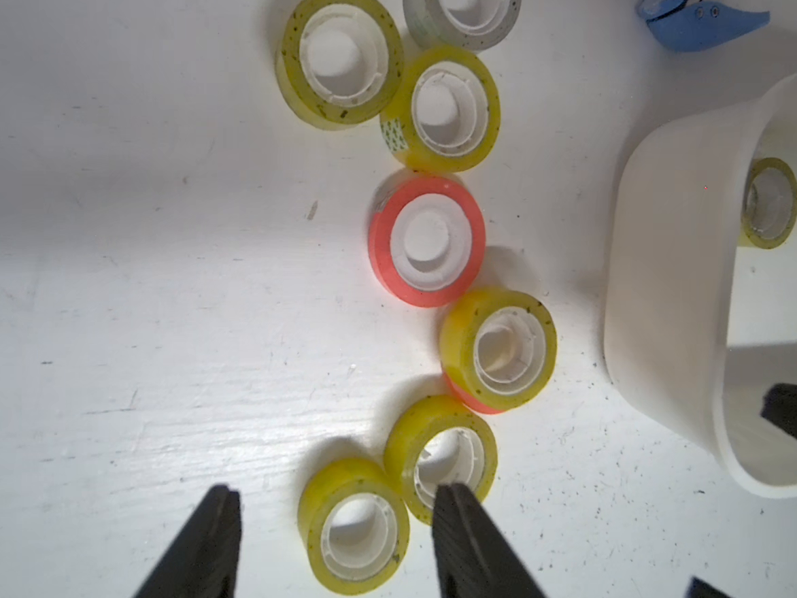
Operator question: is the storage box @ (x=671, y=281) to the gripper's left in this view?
No.
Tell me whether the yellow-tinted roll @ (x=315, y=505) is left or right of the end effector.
left
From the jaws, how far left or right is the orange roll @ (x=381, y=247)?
Around 16 mm to the right.
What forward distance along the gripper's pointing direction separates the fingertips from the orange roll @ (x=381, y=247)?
109 mm ahead.
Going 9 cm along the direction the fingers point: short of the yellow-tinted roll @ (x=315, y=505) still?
No.
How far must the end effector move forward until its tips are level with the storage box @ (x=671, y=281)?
106 mm forward.
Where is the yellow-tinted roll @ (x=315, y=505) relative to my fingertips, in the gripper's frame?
Go 11 mm to the left, 87 mm down and 60 mm forward.
